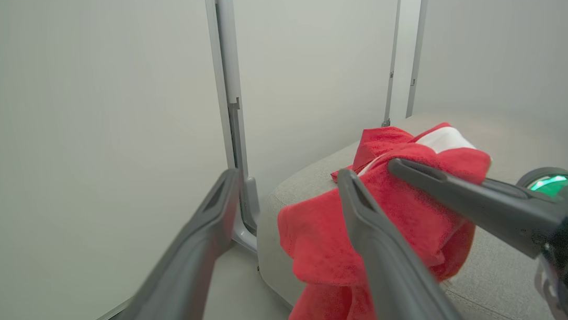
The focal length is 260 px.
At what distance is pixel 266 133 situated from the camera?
0.858 m

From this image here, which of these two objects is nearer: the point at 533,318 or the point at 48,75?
the point at 533,318

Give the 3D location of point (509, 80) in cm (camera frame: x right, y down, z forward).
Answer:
(91.7, -32.2, 96.6)

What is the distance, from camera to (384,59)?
1.314 m

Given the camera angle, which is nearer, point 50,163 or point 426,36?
point 50,163

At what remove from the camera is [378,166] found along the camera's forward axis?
157 millimetres

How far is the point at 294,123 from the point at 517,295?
766 millimetres

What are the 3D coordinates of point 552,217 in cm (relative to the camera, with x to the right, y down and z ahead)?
(11.9, 2.6, 10.4)

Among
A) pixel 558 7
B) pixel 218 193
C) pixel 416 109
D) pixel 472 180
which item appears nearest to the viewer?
pixel 218 193

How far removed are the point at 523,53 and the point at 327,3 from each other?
78.3 cm

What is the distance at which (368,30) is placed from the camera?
3.744ft

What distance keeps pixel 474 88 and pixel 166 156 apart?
1242 mm

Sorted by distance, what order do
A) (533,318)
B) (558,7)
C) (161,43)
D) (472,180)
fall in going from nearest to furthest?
(472,180) → (533,318) → (161,43) → (558,7)

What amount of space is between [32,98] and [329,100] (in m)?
0.895

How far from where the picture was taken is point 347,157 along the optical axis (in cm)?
67.2

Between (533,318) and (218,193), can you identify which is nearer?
(218,193)

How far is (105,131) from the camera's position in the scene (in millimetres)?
529

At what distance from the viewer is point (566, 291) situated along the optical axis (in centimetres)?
9.5

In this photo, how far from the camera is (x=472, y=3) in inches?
38.62

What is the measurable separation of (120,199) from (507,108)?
139.8cm

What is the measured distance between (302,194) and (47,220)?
0.492 metres

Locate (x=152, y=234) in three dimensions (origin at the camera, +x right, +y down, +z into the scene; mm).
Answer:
(-328, 186, 655)

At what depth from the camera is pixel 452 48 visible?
108.9 cm
